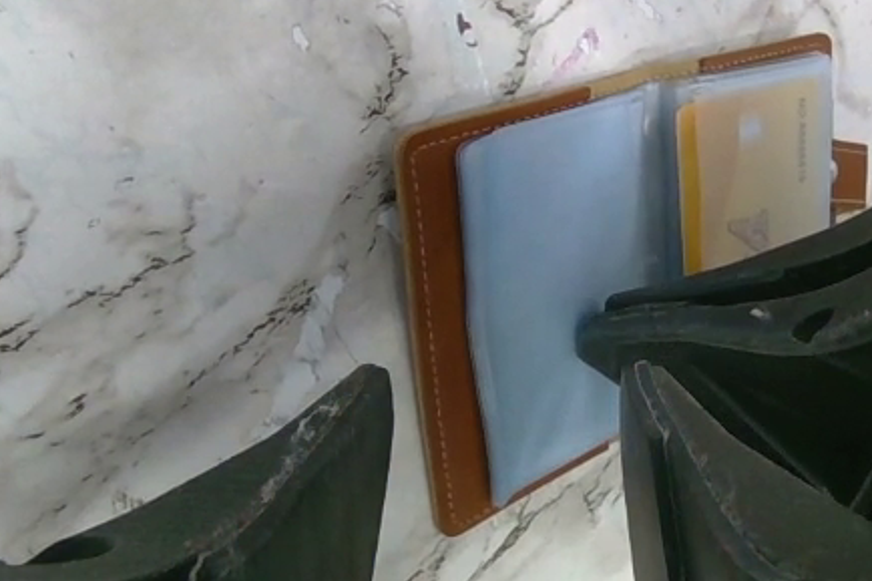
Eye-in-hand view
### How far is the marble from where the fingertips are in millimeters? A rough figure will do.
approx. 95 mm

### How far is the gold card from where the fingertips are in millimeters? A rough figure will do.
approx. 131 mm

